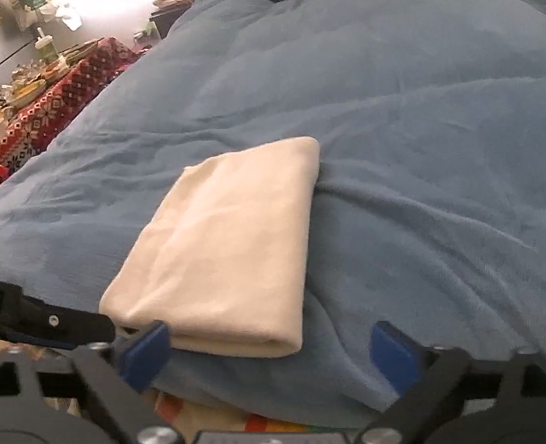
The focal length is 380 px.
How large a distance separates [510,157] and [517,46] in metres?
0.257

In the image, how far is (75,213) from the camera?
431 millimetres

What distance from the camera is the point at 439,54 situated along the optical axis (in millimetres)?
459

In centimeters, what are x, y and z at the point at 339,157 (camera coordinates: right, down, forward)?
(6.9, -6.7, 38.8)

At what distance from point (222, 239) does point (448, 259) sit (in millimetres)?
171

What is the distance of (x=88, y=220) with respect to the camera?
401mm

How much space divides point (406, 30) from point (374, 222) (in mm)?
421

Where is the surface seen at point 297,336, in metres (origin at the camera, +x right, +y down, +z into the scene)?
(0.016, 0.073, 0.237)

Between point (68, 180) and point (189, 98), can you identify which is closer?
point (68, 180)

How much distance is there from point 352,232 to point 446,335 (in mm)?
116

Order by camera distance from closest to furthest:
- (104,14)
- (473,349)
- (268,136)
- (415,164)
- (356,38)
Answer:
(473,349)
(415,164)
(268,136)
(356,38)
(104,14)

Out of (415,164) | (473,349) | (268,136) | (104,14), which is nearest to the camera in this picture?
(473,349)

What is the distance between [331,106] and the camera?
46.7cm

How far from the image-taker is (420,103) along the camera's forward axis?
1.321ft

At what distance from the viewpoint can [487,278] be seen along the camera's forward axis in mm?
228

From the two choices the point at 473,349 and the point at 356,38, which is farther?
the point at 356,38

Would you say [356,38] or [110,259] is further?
[356,38]

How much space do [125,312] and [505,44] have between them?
0.559 meters

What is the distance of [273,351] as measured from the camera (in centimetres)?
24.0

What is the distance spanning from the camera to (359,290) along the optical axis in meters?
0.263

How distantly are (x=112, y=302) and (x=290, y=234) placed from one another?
0.483ft

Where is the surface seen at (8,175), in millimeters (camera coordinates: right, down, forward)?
(-987, -183, 1178)

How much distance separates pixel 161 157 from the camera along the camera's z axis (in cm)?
52.0
